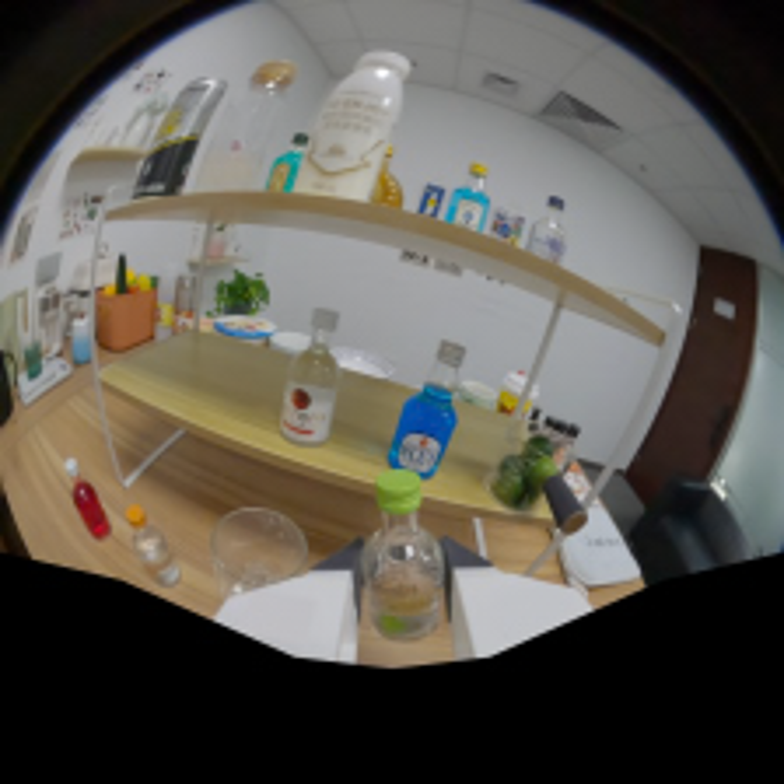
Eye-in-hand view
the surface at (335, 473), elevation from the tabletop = 15.8 cm
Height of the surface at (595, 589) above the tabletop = 0.0 cm
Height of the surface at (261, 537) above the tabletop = 10.3 cm
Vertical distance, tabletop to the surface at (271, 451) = 15.9 cm
